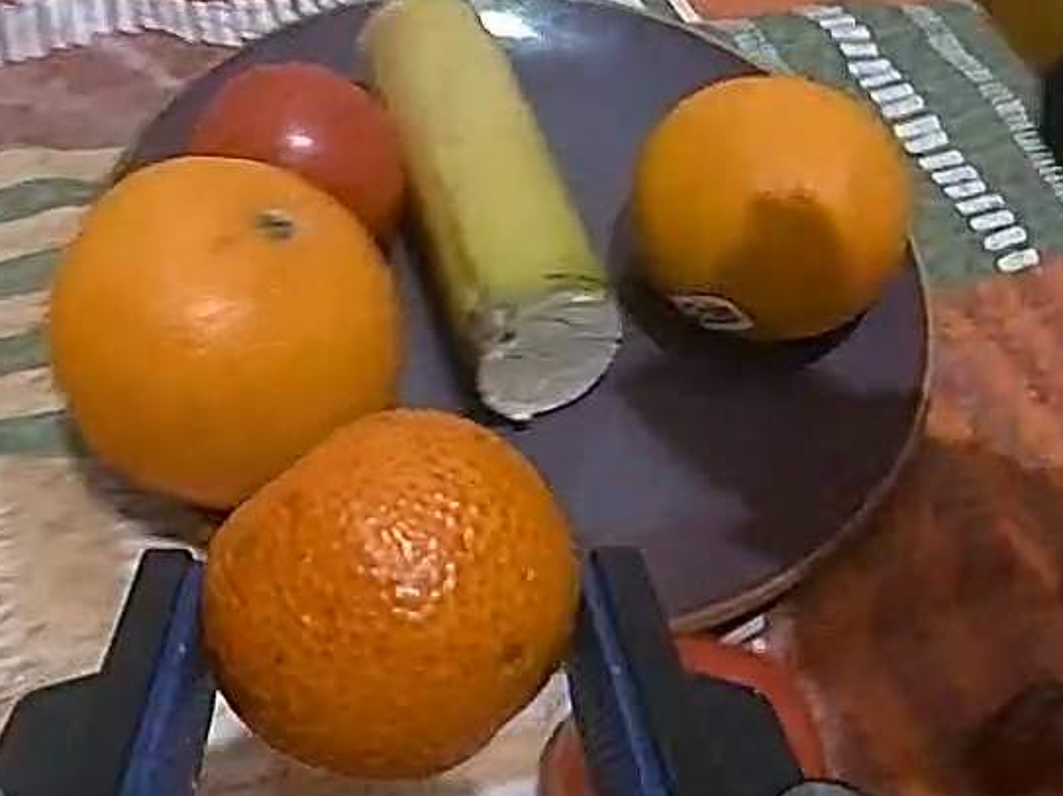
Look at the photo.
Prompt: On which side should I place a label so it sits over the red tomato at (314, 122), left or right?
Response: Left.

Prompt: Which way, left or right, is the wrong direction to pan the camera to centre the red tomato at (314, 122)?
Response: Right.

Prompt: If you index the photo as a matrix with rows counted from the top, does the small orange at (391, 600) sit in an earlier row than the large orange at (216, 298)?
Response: No.

